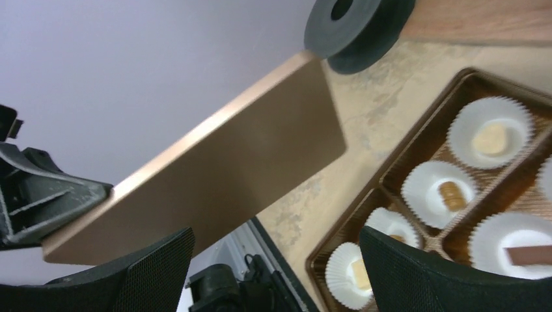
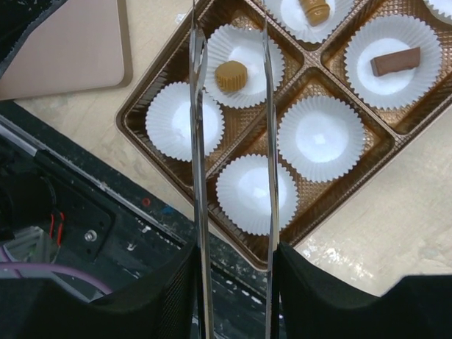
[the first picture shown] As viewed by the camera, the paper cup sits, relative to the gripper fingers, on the right.
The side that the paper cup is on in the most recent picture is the right.
